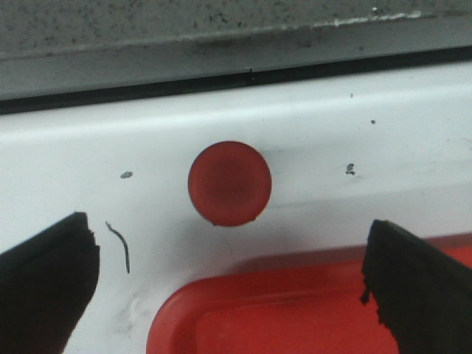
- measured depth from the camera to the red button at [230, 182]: 0.163 metres
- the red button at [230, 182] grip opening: 0.037 metres
